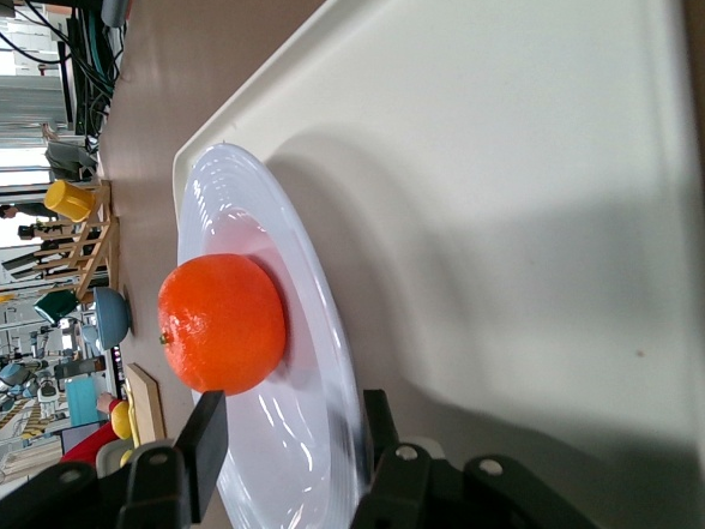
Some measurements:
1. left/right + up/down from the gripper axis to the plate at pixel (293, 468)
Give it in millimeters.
Left: 5 mm; down: 68 mm.
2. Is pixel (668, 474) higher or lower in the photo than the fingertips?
Lower.
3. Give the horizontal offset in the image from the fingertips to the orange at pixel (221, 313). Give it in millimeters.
Left: 38 mm.
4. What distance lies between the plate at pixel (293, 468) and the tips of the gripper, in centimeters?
9.9 cm.
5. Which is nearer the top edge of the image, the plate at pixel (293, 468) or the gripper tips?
The gripper tips.
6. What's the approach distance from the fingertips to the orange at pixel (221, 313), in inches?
2.4 in.
